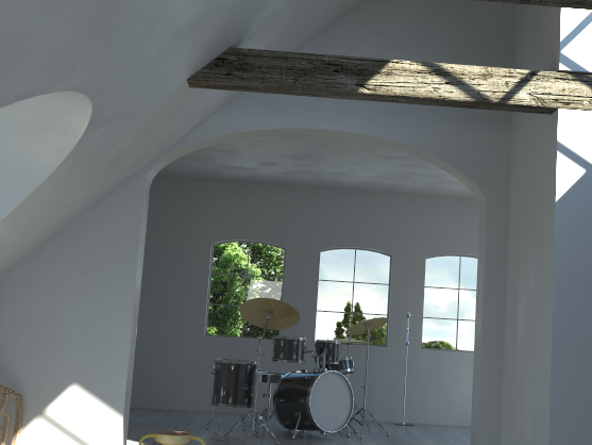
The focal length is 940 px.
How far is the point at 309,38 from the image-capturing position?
23.4ft

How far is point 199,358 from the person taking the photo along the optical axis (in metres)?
12.1

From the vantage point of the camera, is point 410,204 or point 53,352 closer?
point 53,352

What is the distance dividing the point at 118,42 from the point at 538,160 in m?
3.06

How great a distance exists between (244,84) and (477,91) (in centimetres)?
147

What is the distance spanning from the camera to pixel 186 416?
36.7ft

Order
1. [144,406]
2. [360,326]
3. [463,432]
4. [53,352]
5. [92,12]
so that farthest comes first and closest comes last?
[144,406]
[463,432]
[360,326]
[53,352]
[92,12]

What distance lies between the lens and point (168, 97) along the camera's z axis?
5954 millimetres

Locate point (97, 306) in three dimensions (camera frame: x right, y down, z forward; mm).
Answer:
(-1445, 606, 6978)

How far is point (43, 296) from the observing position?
6981 millimetres

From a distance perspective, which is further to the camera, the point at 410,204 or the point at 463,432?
the point at 410,204

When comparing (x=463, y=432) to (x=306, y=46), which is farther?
(x=463, y=432)

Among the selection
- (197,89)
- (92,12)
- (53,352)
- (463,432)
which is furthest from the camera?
(463,432)

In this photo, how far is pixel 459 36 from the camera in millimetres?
7237

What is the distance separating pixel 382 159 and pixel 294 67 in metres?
4.23

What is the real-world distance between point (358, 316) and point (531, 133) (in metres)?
6.07

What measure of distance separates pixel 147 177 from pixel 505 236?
2.73 m

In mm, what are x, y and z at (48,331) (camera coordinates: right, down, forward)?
(-1789, 786, 6958)

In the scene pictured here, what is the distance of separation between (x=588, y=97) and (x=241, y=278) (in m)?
7.02

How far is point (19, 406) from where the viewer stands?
22.4 ft

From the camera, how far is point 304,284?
12168 millimetres

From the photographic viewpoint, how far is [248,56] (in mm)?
5910

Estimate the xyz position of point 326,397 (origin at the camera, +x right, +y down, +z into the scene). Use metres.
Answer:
(0.32, 1.79, 9.73)
